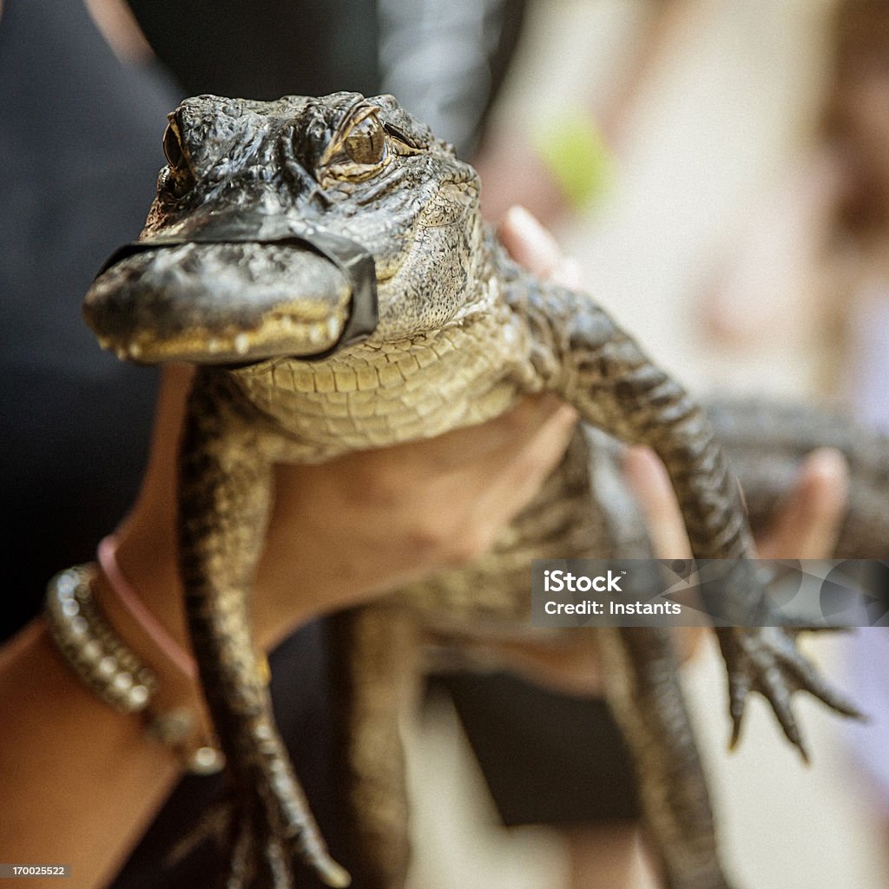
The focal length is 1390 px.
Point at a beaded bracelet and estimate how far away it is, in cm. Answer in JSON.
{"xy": [115, 665], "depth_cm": 35.0}
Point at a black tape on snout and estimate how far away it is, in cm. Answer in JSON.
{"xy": [309, 239], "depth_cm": 25.8}
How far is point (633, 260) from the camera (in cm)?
38.6
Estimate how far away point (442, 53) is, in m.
0.333
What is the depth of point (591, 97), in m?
0.391
